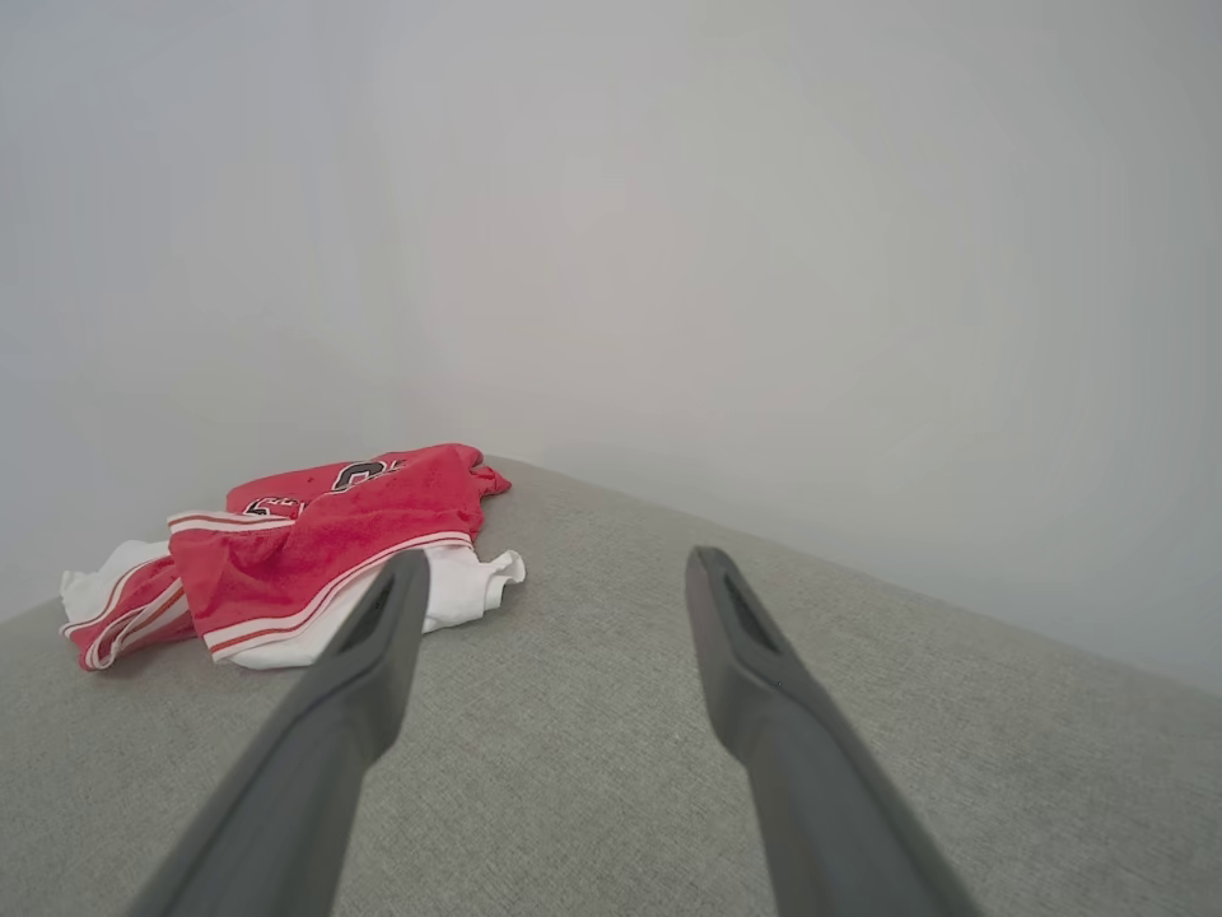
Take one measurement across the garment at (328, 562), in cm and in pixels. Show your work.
Physical size ≈ 26.5 cm
Endpoints: (67, 612), (473, 535)
Size in pixels = √((473 - 67)² + (612 - 535)²) = 413 px
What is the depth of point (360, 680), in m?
0.082
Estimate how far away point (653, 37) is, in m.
0.488
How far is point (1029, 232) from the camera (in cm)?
37.3
